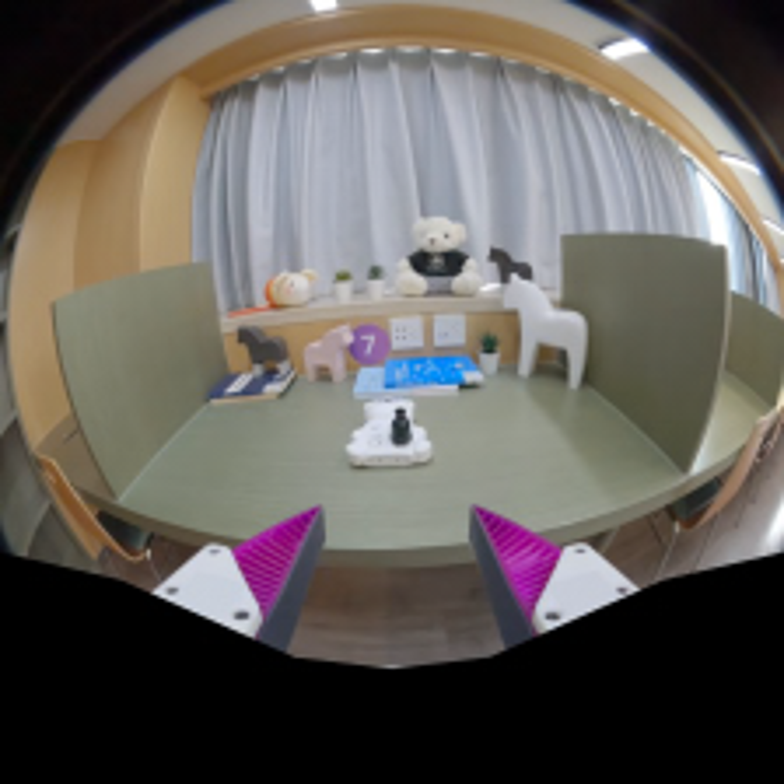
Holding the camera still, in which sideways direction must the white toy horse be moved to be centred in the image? left
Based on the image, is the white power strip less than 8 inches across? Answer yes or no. yes
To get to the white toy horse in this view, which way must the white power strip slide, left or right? right
